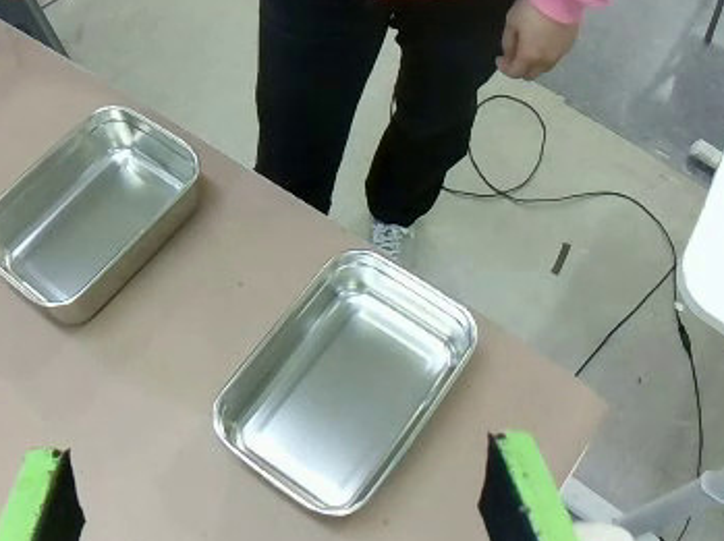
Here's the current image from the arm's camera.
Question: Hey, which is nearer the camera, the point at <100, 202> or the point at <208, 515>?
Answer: the point at <208, 515>

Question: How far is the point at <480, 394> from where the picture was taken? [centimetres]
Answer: approximately 57 cm

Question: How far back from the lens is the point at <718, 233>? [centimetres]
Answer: approximately 68 cm

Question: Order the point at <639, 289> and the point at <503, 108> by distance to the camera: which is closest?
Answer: the point at <639, 289>

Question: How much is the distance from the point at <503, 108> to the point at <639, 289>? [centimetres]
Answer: approximately 56 cm

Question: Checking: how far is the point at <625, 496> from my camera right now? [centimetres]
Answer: approximately 133 cm

